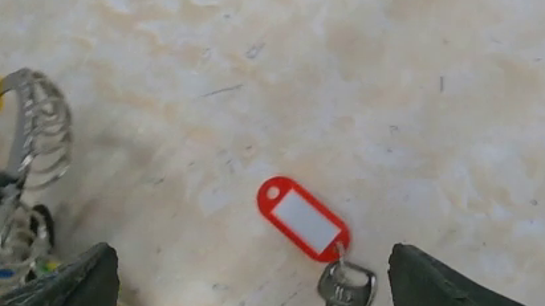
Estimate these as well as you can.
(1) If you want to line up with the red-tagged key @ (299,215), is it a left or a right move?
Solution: right
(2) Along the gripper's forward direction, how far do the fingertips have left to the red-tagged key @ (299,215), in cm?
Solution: 6.3
